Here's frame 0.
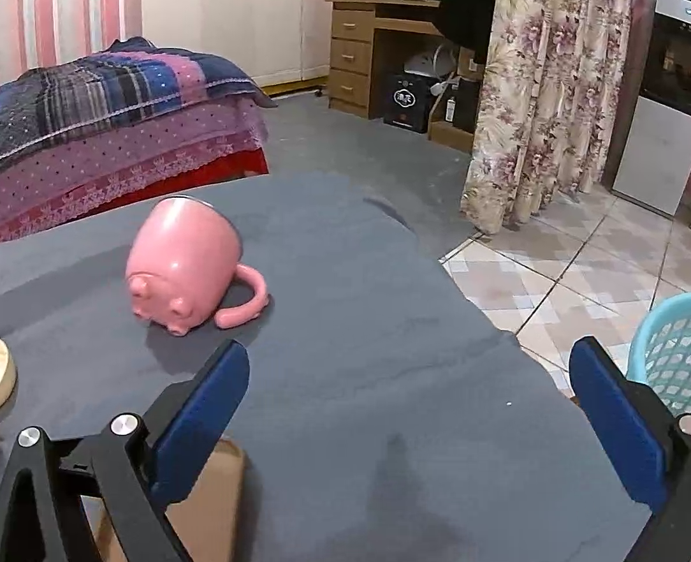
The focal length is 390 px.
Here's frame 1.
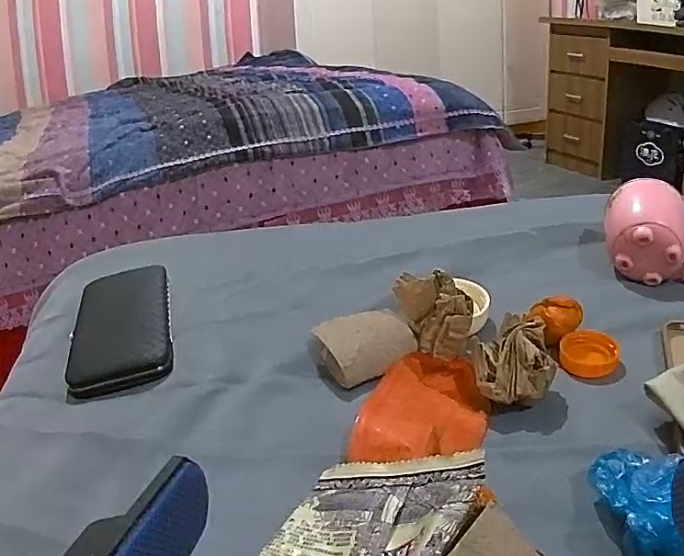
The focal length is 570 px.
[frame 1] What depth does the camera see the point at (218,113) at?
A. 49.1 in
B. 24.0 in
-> A
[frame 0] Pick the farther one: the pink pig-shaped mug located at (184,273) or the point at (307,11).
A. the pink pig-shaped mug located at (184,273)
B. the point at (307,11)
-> B
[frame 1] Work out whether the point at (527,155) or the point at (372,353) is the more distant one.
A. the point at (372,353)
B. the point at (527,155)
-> B
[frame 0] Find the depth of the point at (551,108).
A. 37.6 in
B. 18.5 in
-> A
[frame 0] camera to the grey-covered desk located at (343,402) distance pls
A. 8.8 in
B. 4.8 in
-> A
